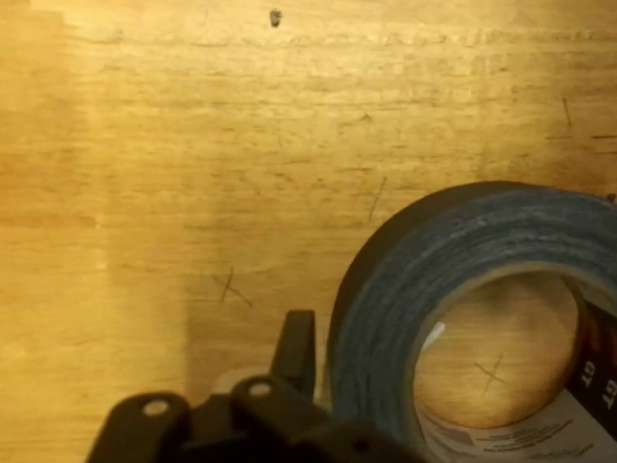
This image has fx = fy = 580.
How far from the camera would you say the point at 405,126 is?
21.5 centimeters

Any roll in view? True or false?
True

Say how far the point at 436,63 is from the point at 573,180.
6.8 centimeters

